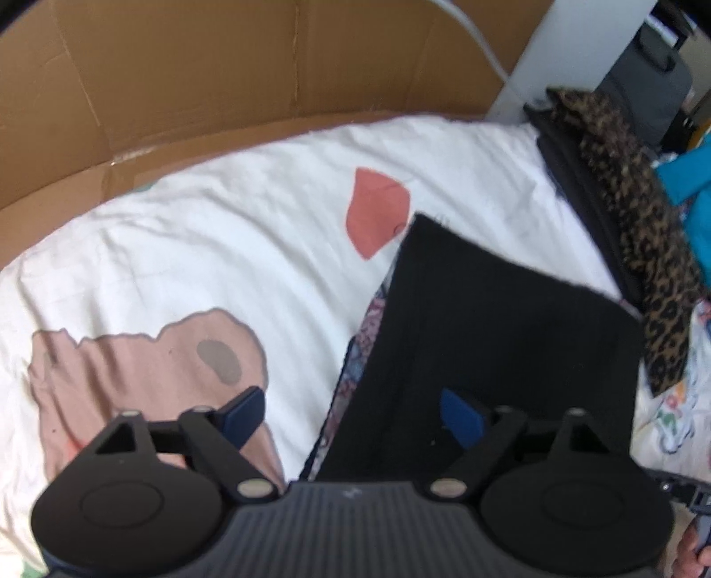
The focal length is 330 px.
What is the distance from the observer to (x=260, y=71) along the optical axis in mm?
225

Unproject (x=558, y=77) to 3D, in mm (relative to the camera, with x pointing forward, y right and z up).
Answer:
(243, 230, 262)

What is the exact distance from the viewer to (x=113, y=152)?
9.64 inches

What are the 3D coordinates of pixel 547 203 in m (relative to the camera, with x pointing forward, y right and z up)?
(0.270, 0.190, 0.105)

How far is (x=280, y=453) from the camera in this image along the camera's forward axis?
183 millimetres

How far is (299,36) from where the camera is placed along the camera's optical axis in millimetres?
198

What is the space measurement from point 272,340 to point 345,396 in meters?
0.068

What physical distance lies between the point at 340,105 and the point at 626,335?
0.344m

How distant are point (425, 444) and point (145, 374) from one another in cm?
17.8

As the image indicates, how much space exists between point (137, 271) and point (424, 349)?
0.680 feet

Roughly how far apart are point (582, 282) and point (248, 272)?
0.281 metres

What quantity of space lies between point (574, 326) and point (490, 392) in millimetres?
94

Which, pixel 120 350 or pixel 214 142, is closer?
pixel 120 350

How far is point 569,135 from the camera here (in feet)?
0.853

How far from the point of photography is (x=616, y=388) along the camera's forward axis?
19.4 centimetres

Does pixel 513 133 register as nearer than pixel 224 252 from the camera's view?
No

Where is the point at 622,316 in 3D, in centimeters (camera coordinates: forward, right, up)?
(21.2, 23.1, -0.5)

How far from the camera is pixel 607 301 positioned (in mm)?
215

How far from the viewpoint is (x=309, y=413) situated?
0.637 feet

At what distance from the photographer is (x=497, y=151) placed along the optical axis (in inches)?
10.80
